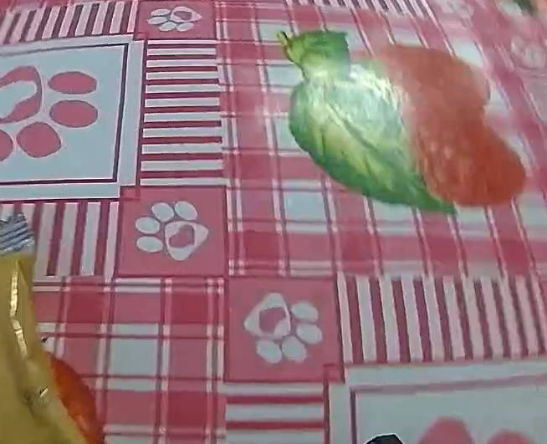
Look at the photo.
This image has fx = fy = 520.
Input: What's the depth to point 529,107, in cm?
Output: I'd estimate 18.3 centimetres.
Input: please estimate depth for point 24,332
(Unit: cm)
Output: Roughly 10.3 centimetres from the viewpoint.
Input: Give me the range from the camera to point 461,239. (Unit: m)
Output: 0.147 metres, roughly.
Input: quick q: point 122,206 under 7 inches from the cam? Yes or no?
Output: Yes
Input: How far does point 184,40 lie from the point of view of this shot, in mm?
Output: Depth: 176 millimetres.
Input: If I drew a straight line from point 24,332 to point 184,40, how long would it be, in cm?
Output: Around 11.9 centimetres, point to point.
